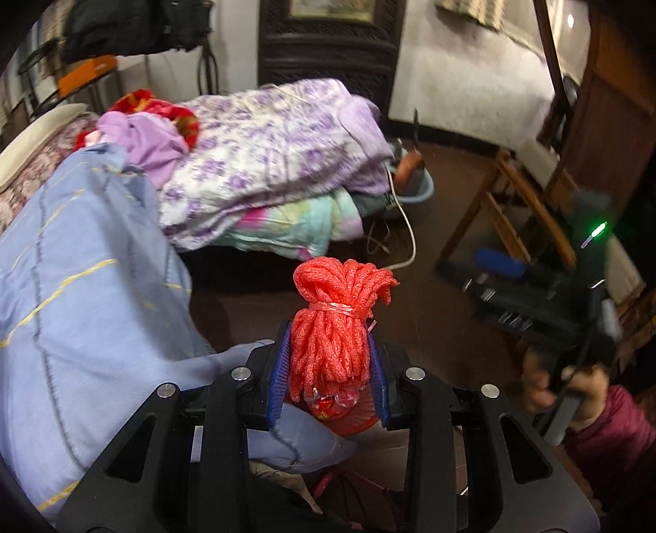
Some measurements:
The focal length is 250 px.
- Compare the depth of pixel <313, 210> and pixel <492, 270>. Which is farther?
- Pixel <313, 210>
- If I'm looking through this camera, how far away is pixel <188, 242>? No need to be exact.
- About 0.46 meters
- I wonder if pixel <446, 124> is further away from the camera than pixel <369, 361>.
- Yes
